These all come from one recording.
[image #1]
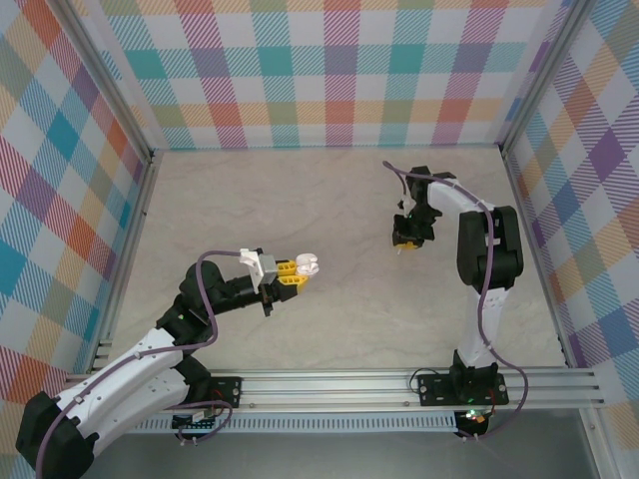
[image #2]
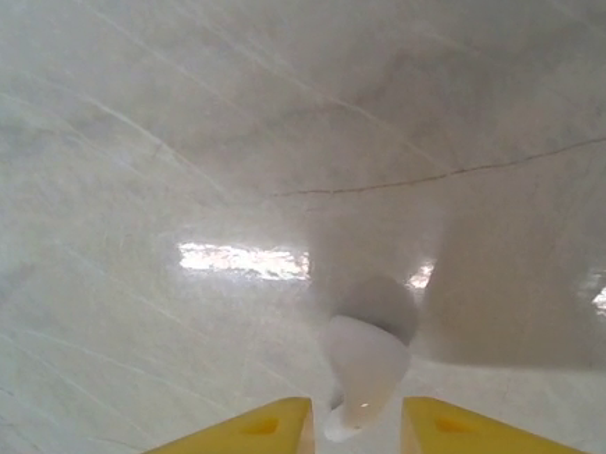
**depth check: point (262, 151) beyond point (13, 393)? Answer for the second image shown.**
No.

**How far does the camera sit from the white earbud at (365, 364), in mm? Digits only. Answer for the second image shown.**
104

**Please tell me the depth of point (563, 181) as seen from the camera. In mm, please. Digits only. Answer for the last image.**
77

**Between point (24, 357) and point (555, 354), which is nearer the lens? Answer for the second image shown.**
point (555, 354)

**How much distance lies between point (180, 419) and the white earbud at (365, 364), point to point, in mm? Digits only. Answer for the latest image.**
53

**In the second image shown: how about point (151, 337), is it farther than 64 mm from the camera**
Yes.

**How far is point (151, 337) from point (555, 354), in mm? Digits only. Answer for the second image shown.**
81

